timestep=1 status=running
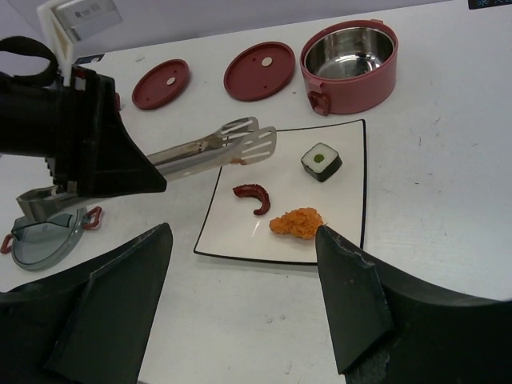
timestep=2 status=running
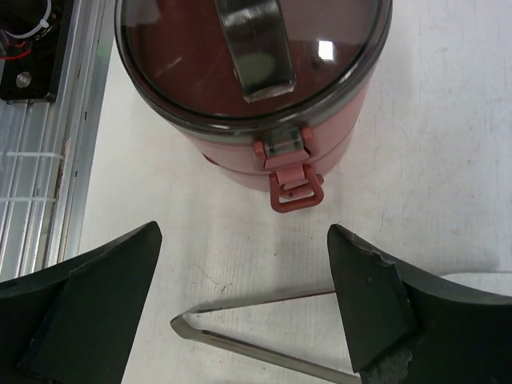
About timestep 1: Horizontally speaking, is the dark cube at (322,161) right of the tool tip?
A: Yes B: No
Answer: A
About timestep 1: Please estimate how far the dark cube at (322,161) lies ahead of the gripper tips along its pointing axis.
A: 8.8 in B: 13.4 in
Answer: A
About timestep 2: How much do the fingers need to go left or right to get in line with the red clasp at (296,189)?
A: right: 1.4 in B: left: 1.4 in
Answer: A
